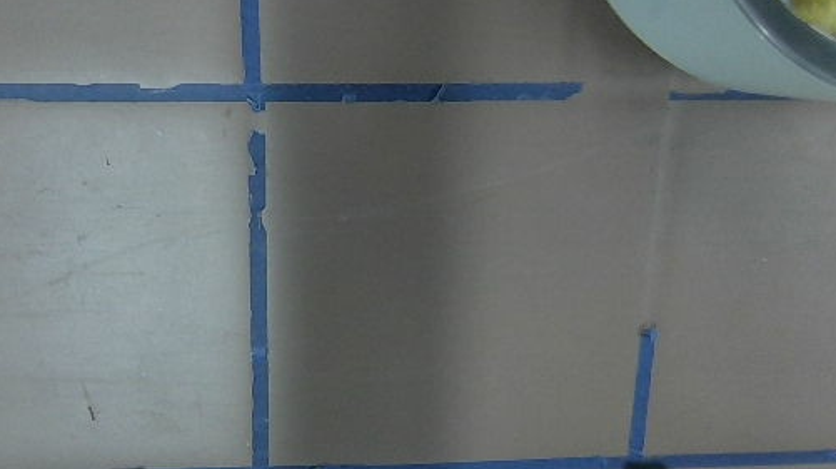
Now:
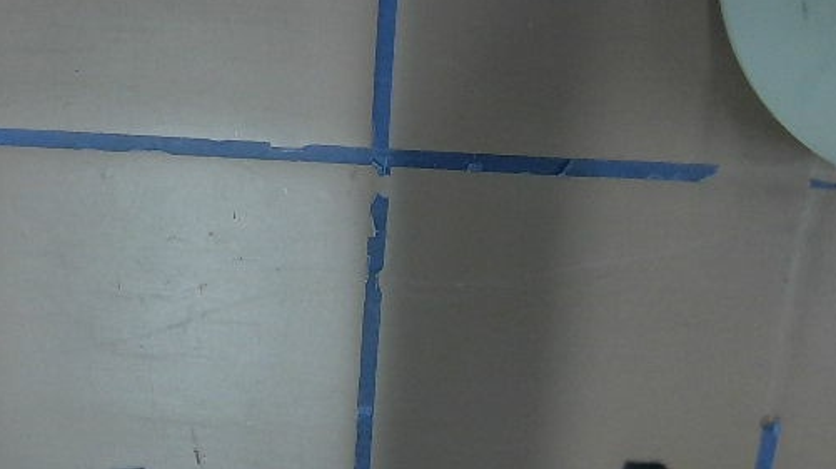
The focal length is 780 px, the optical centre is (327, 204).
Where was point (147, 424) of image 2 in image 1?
[36, 385]
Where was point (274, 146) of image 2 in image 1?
[143, 87]
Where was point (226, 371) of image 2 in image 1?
[113, 323]
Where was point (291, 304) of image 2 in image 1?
[175, 250]
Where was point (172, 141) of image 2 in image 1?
[35, 87]
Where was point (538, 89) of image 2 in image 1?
[405, 15]
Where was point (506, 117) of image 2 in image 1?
[376, 45]
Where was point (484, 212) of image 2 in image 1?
[362, 143]
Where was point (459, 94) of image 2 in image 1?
[328, 23]
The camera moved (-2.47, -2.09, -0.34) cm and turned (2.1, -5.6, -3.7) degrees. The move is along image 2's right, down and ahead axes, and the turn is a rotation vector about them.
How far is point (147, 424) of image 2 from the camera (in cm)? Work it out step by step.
Same point in image 1: (36, 385)
Lens distortion: small
Corrected for the turn = (36, 385) rotated by (-2.1, 5.6, 3.7) degrees = (106, 393)
Shift in x = 106 - 147 = -41 px
Pixels from centre = 106 - 327 = -221 px
Depth = (focal length * move right - pixels from centre * move ahead) / shift = (780 * (-2.47) - (-221) * (-0.34)) / (-41) = (-1926.6 - 75.14) / (-41) = -2001.74 / (-41) = 48.8 cm
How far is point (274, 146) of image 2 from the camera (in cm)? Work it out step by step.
Same point in image 1: (143, 87)
Lens distortion: small
Corrected for the turn = (143, 87) rotated by (-2.1, 5.6, 3.7) degrees = (229, 109)
Shift in x = 229 - 274 = -45 px
Pixels from centre = 229 - 327 = -98 px
Depth = (focal length * move right - pixels from centre * move ahead) / shift = (780 * (-2.47) - (-98) * (-0.34)) / (-45) = (-1926.6 - 33.32) / (-45) = -1959.92 / (-45) = 43.6 cm
